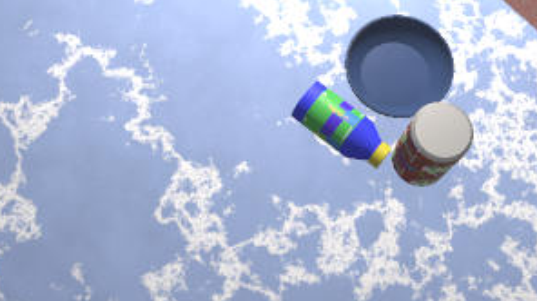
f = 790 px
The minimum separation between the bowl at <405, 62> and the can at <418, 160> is 1.2 centimeters.
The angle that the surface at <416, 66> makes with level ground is 1°.
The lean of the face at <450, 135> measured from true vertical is 90°.
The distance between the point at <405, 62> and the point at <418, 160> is 17.2 centimeters.
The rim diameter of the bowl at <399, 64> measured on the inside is 12.4 centimeters.
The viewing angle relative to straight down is 15°.
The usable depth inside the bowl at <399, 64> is 3.2 centimeters.
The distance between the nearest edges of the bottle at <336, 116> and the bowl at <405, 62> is 1.1 centimeters.
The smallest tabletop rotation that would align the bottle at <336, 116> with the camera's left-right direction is 39°.
